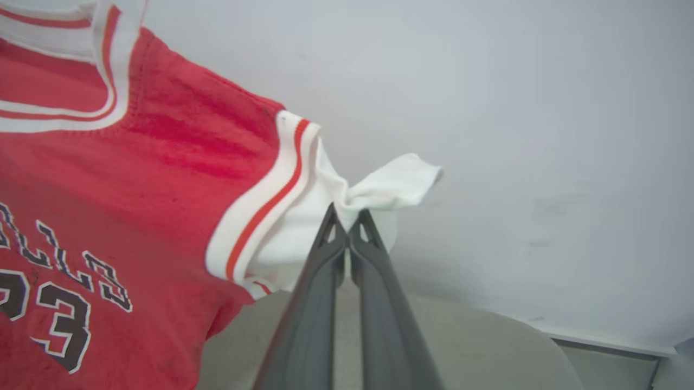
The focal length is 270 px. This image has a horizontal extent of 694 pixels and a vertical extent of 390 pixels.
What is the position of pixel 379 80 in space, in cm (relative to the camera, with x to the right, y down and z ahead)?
(4.7, -15.6, 36.5)

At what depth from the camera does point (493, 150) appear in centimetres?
39.9

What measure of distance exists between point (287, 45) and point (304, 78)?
4.7 centimetres

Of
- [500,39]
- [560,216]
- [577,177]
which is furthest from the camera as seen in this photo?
[560,216]

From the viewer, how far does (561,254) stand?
19.80 inches

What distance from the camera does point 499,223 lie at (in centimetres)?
48.1

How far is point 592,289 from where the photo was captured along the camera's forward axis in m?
0.555

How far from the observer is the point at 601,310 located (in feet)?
1.957

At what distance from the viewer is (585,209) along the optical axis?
436mm

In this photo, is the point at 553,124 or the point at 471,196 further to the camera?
the point at 471,196

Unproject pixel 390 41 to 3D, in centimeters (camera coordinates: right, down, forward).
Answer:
(5.7, -19.4, 33.6)

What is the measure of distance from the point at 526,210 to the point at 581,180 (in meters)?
0.092

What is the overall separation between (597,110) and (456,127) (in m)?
0.184

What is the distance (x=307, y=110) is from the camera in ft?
1.334

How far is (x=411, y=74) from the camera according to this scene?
13.98 inches

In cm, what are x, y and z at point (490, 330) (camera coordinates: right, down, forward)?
(22.1, 21.2, 39.5)

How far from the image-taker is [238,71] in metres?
0.387

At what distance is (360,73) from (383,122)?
0.255ft

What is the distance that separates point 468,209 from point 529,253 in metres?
0.177

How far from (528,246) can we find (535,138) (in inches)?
9.33

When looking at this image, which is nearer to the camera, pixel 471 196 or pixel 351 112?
pixel 351 112

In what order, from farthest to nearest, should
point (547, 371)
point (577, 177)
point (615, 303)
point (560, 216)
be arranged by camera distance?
point (615, 303) > point (560, 216) > point (577, 177) > point (547, 371)

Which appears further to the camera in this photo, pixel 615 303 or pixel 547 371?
pixel 615 303
